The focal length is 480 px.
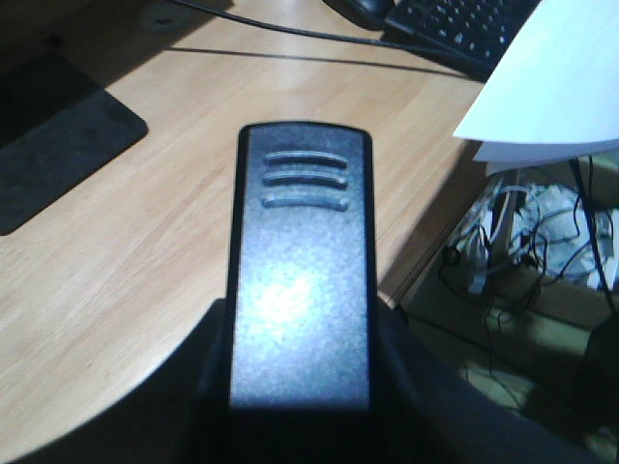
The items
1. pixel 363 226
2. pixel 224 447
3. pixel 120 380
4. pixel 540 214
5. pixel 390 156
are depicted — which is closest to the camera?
pixel 224 447

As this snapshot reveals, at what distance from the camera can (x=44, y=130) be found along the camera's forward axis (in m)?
0.466

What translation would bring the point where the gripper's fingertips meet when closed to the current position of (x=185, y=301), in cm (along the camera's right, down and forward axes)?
(-9.1, 4.2, 26.5)

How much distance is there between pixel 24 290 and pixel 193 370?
375 mm

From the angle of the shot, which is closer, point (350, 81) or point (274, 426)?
point (274, 426)

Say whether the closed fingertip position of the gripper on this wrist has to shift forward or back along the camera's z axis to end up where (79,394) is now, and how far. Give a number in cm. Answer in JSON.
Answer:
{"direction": "forward", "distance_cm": 22.6}

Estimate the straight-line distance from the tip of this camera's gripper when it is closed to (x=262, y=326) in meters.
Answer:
0.036

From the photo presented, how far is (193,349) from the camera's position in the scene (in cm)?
8.6

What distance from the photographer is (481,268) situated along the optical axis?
1117mm

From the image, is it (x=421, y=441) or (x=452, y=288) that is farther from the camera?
(x=452, y=288)

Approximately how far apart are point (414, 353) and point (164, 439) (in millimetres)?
45

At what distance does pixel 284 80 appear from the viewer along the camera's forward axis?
0.528m

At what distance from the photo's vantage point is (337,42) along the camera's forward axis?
1.818ft

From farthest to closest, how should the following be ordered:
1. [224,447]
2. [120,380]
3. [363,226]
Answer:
[120,380] → [363,226] → [224,447]

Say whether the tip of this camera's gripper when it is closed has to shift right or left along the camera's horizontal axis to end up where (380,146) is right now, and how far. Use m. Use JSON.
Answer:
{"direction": "right", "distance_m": 0.082}

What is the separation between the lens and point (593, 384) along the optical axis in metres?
1.042

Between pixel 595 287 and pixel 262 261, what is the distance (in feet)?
3.746

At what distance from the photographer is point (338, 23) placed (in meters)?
0.565

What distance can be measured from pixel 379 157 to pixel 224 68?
206 millimetres

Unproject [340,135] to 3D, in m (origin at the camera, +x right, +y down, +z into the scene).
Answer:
(0.010, -0.017, 0.105)

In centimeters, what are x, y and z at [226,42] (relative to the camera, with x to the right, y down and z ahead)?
(-8.1, -19.5, 54.7)

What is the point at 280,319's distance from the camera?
0.285ft

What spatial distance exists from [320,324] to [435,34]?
518 mm

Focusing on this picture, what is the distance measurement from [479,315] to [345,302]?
1.180 metres

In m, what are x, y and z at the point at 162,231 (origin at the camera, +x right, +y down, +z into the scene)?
(-0.119, 0.017, 0.418)

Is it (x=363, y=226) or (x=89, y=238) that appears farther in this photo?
(x=89, y=238)

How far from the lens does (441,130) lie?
48.7 cm
